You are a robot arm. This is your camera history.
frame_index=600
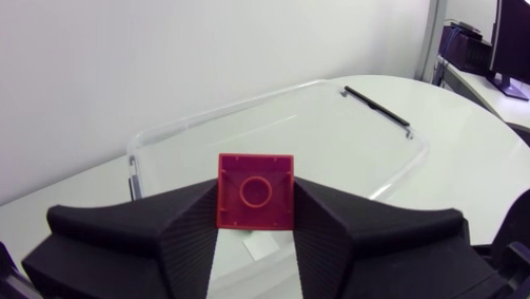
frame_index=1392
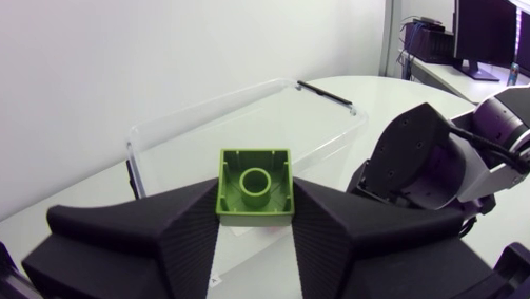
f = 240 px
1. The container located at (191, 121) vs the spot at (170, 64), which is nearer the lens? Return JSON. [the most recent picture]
{"result": "container located at (191, 121)"}
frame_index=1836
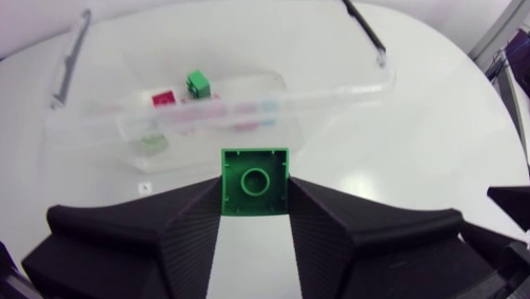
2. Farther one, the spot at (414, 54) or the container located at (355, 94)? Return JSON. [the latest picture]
{"result": "spot at (414, 54)"}
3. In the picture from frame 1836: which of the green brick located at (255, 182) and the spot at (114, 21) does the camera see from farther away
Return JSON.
{"result": "spot at (114, 21)"}
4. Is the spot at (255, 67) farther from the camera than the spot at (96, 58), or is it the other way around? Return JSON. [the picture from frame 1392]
{"result": "spot at (255, 67)"}
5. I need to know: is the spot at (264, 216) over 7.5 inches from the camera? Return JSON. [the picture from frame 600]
{"result": false}
